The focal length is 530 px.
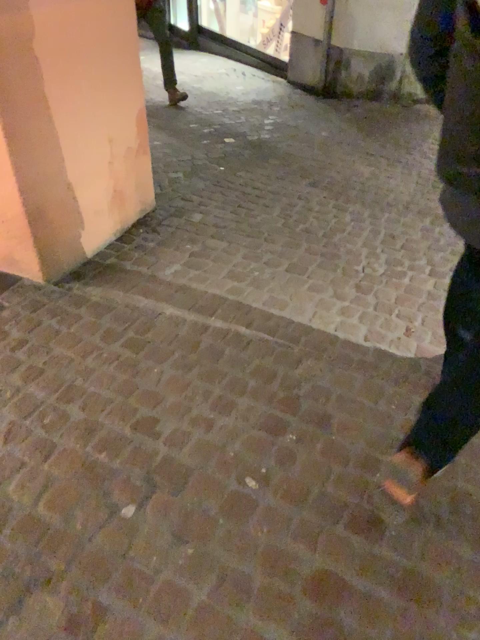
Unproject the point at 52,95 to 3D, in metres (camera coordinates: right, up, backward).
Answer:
(-0.72, 0.84, -2.03)

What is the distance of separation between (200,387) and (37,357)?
603 mm

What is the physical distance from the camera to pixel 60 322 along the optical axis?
2.08 metres

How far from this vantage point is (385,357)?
204 centimetres

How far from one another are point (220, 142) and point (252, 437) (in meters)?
2.94

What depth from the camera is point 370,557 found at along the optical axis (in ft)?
4.47

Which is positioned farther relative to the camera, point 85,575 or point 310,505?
point 310,505

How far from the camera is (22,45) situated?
185cm

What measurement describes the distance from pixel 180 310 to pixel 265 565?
1.14 metres

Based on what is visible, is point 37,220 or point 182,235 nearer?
point 37,220

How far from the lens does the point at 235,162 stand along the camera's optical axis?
12.1 feet

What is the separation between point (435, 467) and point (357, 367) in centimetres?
71

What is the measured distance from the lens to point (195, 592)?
1.27 m

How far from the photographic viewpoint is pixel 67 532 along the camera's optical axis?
4.51ft

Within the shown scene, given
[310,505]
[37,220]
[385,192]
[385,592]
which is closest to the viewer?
[385,592]

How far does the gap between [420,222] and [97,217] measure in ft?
5.90

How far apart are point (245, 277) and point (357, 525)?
130cm

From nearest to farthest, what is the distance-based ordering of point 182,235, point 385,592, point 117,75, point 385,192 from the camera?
point 385,592
point 117,75
point 182,235
point 385,192

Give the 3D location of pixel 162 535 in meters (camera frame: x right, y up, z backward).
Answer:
(-0.20, -0.58, -1.38)

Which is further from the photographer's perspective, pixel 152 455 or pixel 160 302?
pixel 160 302

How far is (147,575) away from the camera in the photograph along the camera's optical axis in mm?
1300

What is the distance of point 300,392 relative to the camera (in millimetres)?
1844

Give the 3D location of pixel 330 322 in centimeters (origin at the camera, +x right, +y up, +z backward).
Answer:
(38, -4, -220)
